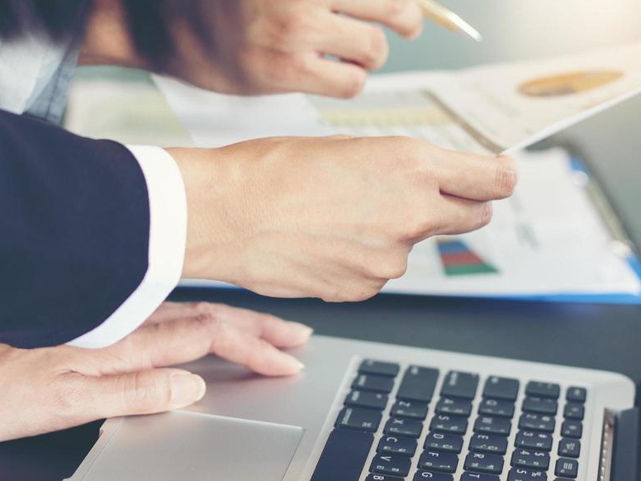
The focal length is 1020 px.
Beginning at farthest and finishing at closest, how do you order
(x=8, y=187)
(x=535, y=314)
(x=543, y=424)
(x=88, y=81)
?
(x=88, y=81)
(x=535, y=314)
(x=543, y=424)
(x=8, y=187)

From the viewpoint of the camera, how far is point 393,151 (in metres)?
0.56

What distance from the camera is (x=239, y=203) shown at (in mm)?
542

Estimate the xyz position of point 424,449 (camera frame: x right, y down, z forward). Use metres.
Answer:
(0.05, 0.11, 0.55)

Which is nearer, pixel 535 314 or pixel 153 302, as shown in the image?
pixel 153 302

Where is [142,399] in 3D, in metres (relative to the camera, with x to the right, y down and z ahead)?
(-0.10, 0.09, 0.57)

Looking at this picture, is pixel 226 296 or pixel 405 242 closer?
pixel 405 242

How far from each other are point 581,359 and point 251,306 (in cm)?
23

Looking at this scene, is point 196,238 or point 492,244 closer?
point 196,238

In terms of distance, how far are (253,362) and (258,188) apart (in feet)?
0.43

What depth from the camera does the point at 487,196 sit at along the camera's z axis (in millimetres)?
575

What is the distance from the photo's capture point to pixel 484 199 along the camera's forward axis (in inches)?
22.8

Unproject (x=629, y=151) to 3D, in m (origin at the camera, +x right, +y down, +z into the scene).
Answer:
(0.30, -0.09, 1.03)

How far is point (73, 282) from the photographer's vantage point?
1.58ft

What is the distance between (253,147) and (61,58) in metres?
0.31

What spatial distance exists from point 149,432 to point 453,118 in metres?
0.33

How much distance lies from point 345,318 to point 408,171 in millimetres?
185

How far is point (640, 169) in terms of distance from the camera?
0.98 metres

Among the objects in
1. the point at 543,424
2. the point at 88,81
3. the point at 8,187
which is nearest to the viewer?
the point at 8,187

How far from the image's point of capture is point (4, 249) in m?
0.46

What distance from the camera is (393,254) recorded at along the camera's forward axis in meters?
0.58

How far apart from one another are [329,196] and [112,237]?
5.0 inches

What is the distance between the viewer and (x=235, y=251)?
0.55 meters
